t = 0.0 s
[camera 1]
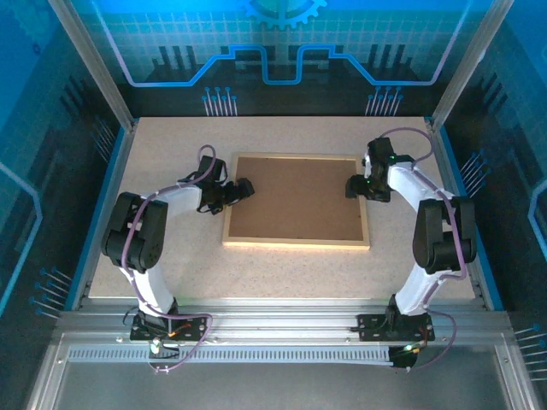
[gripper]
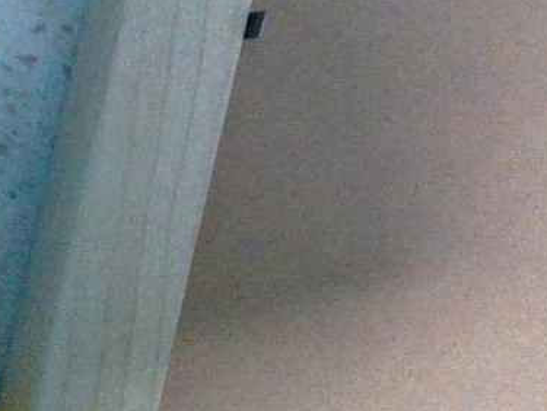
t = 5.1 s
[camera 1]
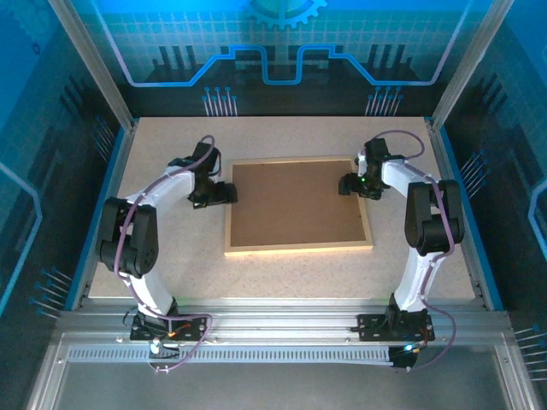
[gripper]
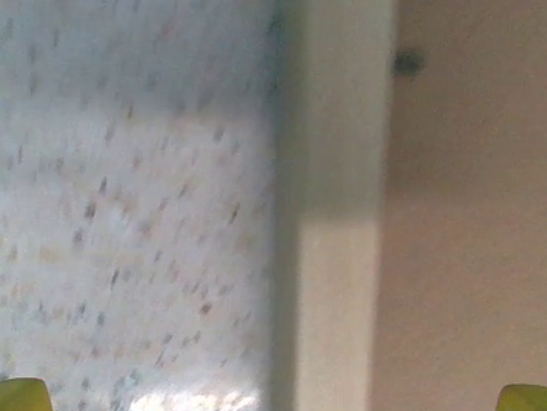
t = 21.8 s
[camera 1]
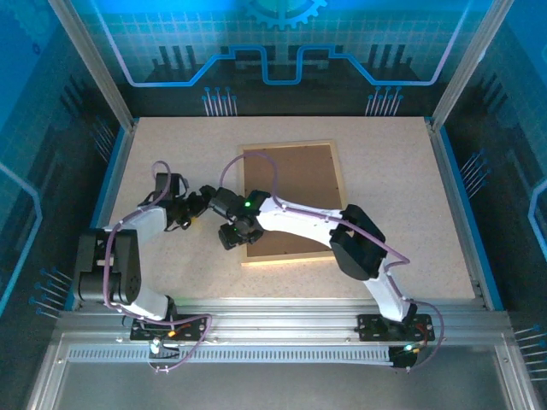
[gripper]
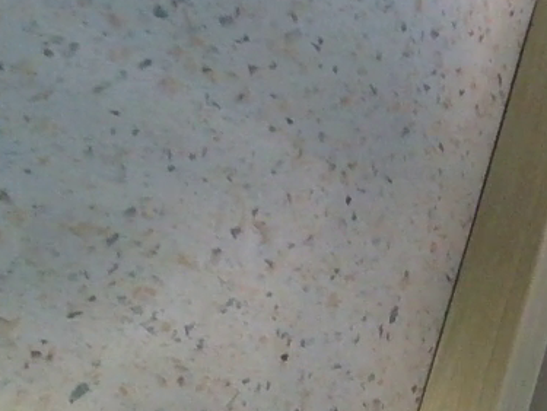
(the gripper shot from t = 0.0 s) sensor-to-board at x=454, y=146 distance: 14.2 centimeters
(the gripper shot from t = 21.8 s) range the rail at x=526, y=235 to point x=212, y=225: 10.3 centimeters
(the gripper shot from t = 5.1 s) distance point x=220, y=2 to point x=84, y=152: 4.7 centimeters
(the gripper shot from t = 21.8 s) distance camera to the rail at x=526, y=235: 17.6 centimeters
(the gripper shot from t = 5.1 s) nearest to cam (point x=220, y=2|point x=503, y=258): Point x=220, y=2
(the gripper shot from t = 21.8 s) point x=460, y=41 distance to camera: 17.5 centimeters
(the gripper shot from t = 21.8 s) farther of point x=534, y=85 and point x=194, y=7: Point x=534, y=85
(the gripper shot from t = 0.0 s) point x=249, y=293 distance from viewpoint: 11.8 centimeters
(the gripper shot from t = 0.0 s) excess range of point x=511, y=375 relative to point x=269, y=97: 5.0 centimeters
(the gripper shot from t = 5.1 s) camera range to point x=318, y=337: 14.6 centimeters
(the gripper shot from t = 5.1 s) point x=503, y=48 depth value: 14.5 centimeters
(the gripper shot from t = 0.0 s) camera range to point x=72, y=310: 8.0 centimeters
